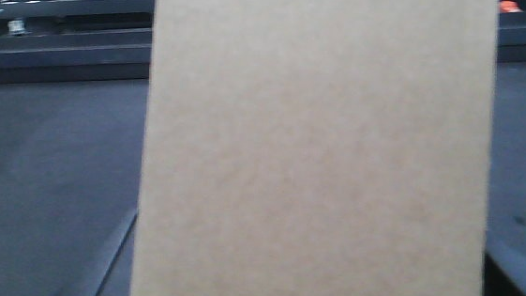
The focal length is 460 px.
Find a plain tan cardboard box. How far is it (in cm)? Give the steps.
Location: (322, 136)
Opposite edges: (147, 115), (491, 136)
Apparent size = √((491 - 147)² + (136 - 115)²) = 345 px
Physical size ≈ 5.8 cm
Depth = focal length · physical size / apparent size = 460 · 5.8 / 345 = 7.7 cm
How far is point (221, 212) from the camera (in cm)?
7.8
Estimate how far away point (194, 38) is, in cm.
8.0
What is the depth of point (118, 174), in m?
0.70
